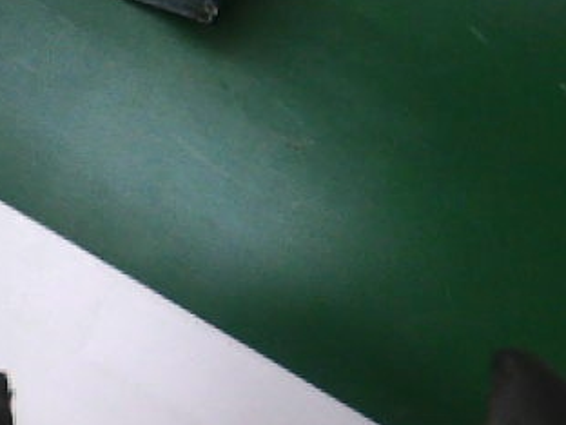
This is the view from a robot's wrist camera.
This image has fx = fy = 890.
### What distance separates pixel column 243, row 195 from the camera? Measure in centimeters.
Estimated at 27.2 cm.

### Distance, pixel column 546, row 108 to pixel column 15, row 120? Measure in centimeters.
~16.3 cm

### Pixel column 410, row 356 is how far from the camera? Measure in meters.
It's about 0.269 m away.

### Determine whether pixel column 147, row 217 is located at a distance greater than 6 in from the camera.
yes

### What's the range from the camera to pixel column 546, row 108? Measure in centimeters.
Roughly 27.6 cm from the viewpoint.

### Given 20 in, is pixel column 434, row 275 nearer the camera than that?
yes

